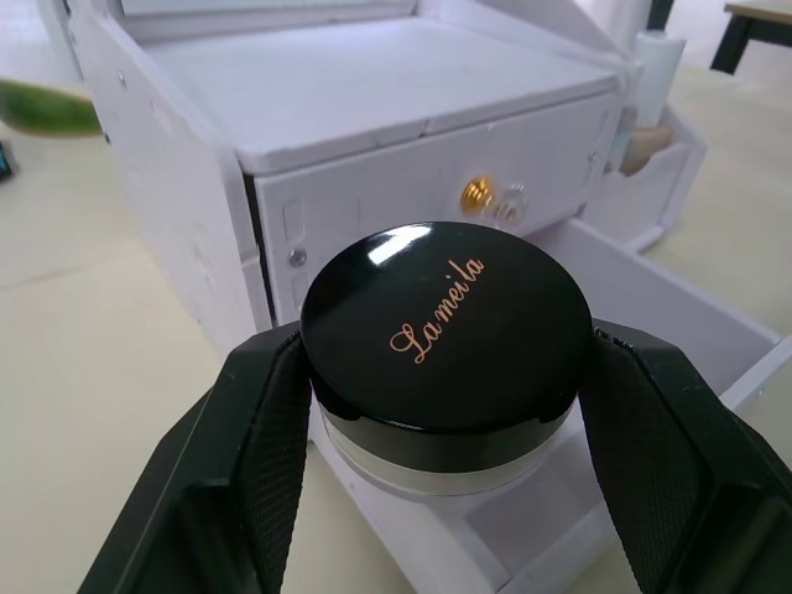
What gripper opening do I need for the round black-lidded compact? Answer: 4.8 centimeters
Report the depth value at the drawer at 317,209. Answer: 13.2 centimeters
